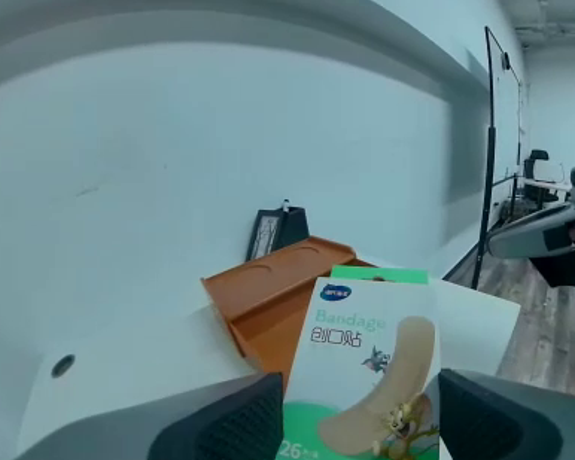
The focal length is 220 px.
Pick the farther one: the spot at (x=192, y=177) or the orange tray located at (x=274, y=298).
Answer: That's the spot at (x=192, y=177).
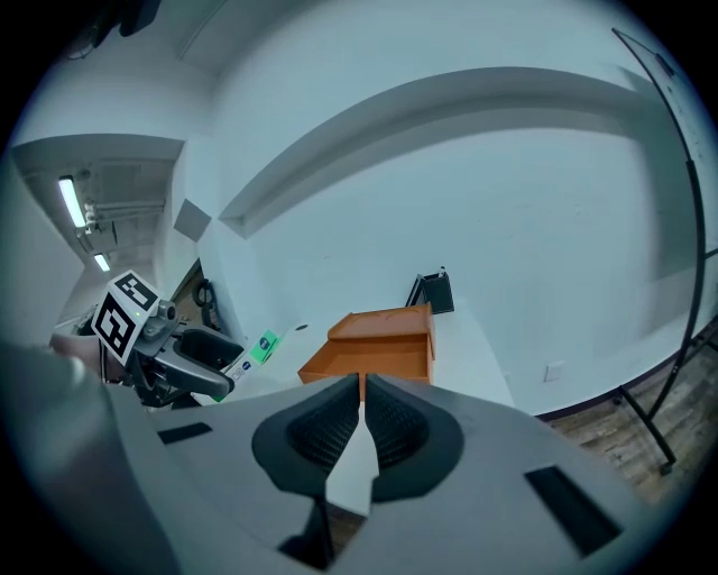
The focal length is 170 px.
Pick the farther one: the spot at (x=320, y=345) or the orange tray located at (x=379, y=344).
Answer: That's the spot at (x=320, y=345).
